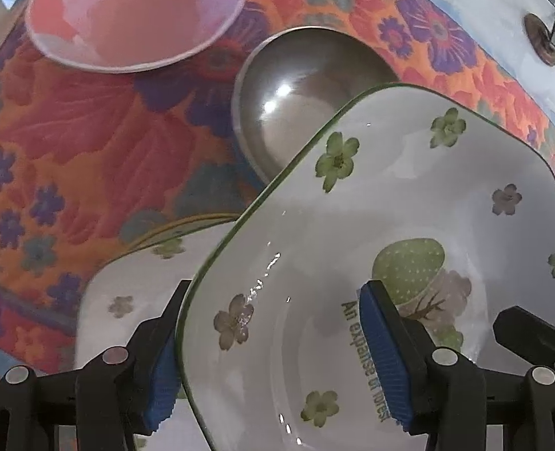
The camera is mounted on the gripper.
further back: the spot at pixel [115, 123] or the spot at pixel [451, 257]: The spot at pixel [115, 123].
deeper of the spot at pixel [243, 99] and the spot at pixel [498, 277]: The spot at pixel [243, 99].
floral tablecloth in frame: Yes.
